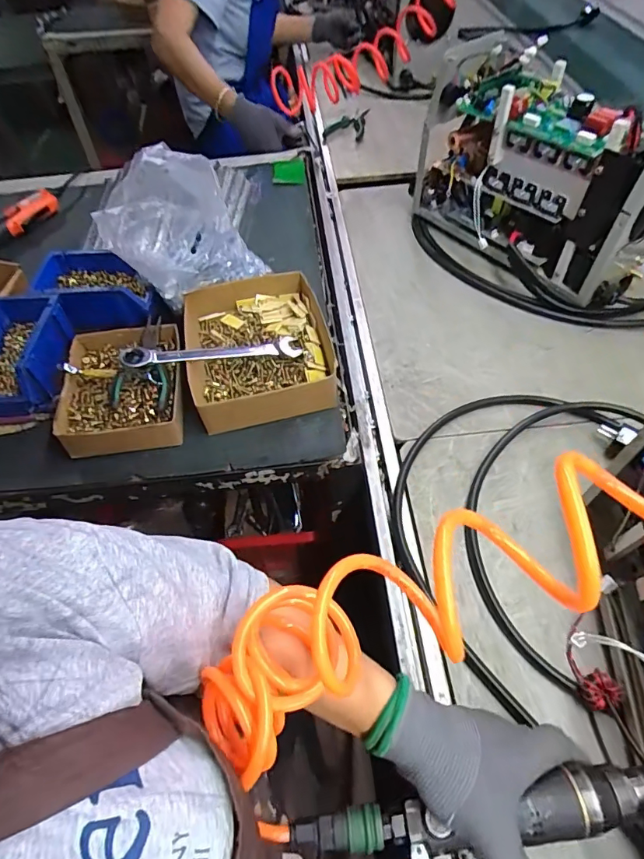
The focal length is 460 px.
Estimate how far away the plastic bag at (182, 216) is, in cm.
61.0
